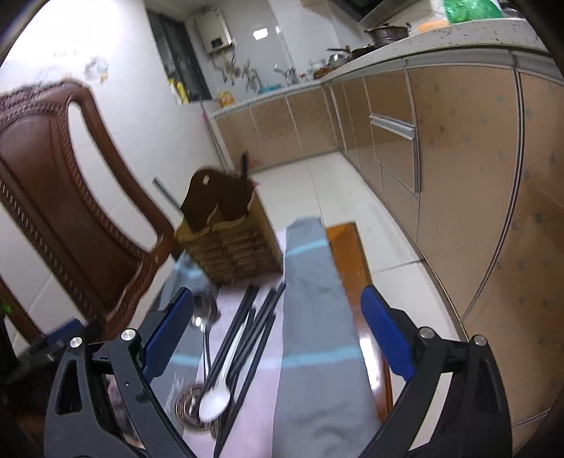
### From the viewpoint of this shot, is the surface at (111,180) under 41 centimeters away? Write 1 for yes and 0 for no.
0

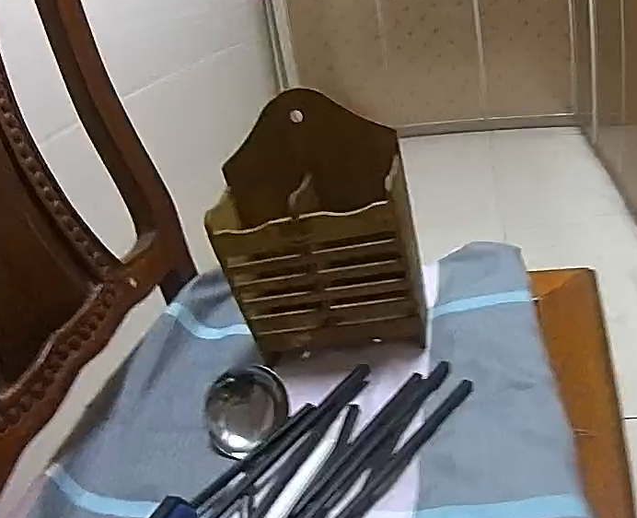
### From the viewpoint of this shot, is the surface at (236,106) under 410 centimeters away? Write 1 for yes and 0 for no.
1

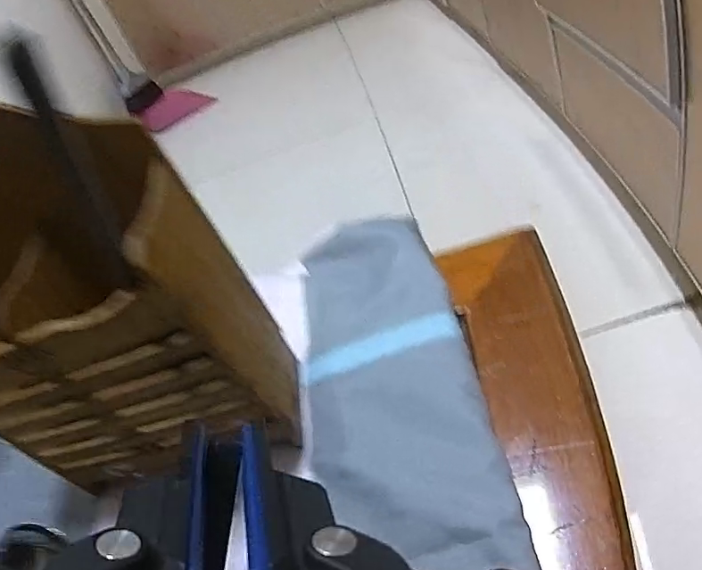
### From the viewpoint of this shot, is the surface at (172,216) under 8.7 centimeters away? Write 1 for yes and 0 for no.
0

